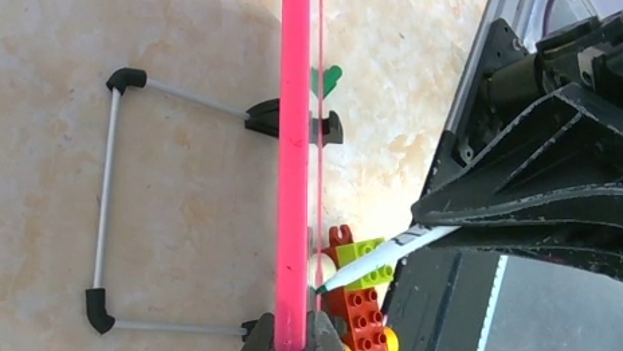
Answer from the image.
[request] With respect to the gripper, is the marker located on the left or on the right?
[reply] right
[request] Along the gripper's pointing direction, how far is the fingertip plane from the marker, in centimetres? Just the number.
[reply] 9.3
